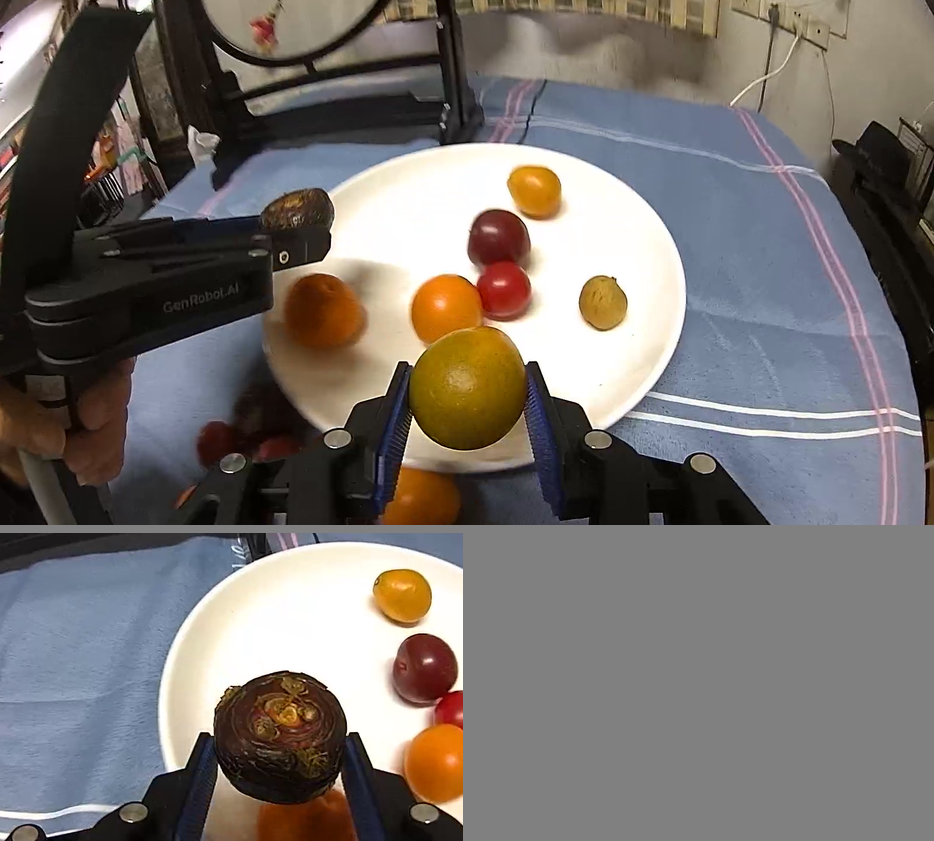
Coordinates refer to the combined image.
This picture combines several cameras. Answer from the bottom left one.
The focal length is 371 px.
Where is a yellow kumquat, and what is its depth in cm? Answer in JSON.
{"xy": [402, 595], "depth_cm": 23.3}
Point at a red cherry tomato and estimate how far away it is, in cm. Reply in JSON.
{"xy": [459, 714], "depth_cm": 17.5}
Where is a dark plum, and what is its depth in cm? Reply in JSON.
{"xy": [425, 669], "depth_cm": 18.8}
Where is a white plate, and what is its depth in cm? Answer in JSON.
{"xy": [283, 593], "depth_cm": 24.7}
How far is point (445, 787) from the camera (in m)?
0.15
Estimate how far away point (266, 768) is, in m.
0.10
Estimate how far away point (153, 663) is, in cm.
22.4
